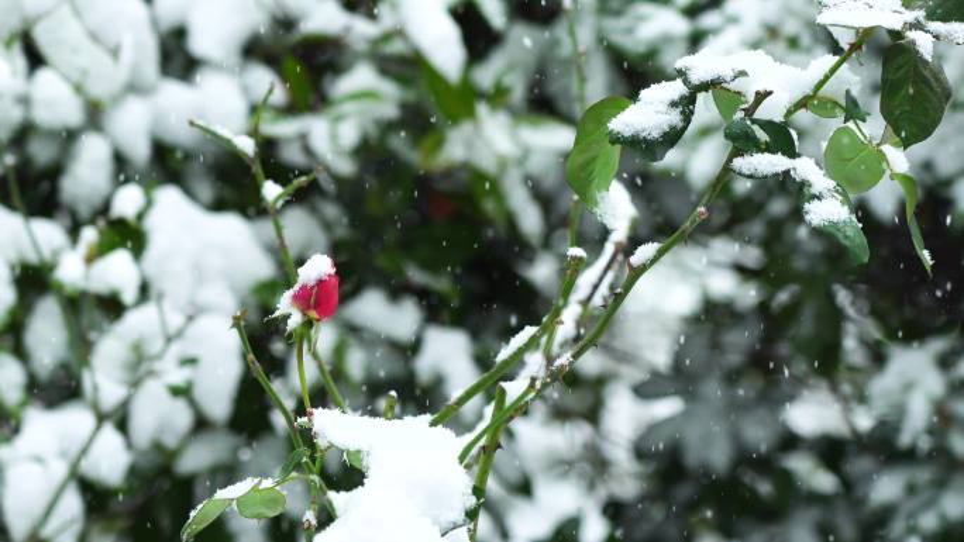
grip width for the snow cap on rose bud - 0.017 m.
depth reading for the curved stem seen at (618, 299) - 0.661 m.
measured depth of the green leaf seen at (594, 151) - 0.705 m.
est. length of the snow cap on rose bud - 0.030 m.
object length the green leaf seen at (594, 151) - 0.042 m.
